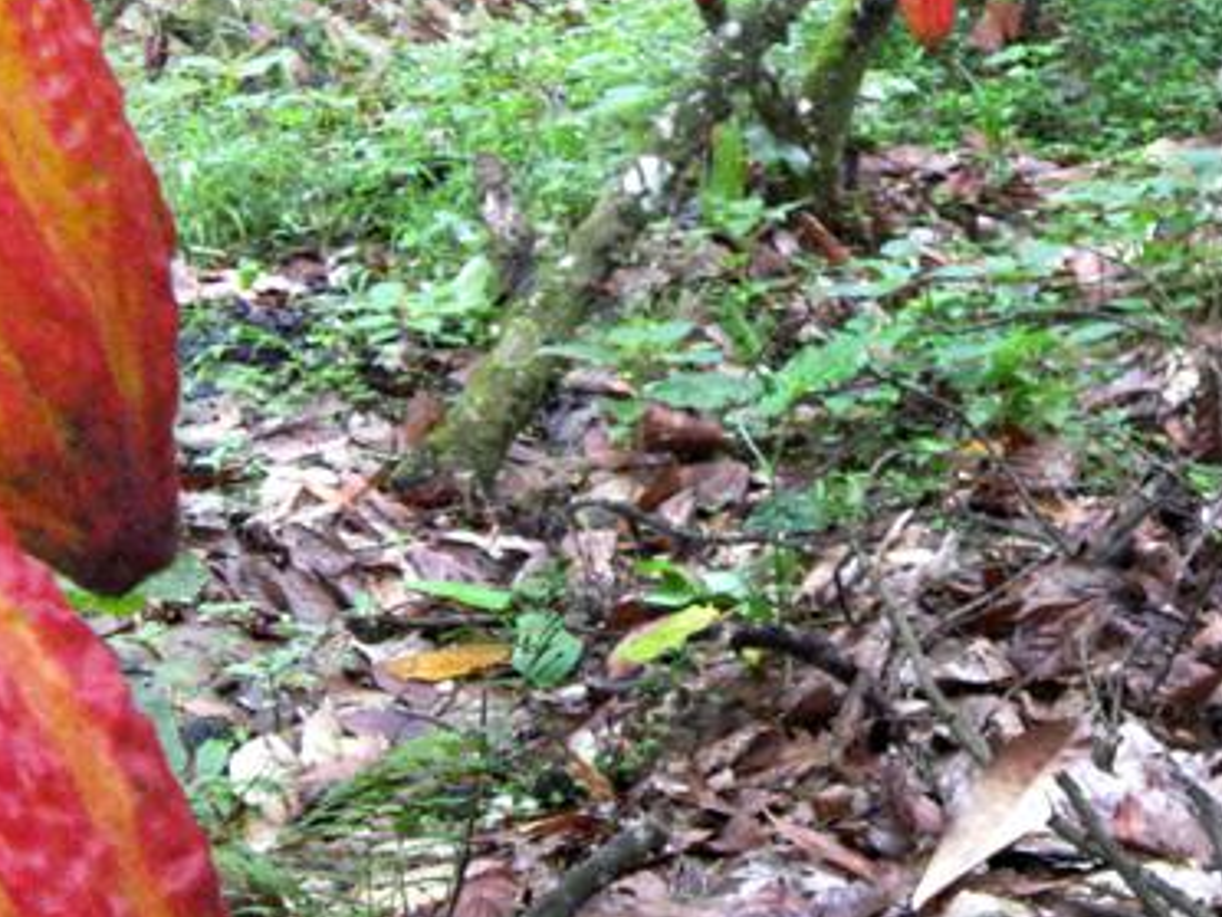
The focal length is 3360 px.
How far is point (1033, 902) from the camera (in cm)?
271.3
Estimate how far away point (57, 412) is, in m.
1.247
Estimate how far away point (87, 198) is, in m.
1.244
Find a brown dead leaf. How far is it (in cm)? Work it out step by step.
Pixel: (996, 806)
Endpoints: (918, 908), (1065, 724)
Size in the image = sqrt((1065 - 918)**2 + (908 - 724)**2) = 236 px
Actual size ~ 18.9 cm
Distance = focal length * actual size / size in the image = 3360 * 18.9 / 236 = 269.1 cm
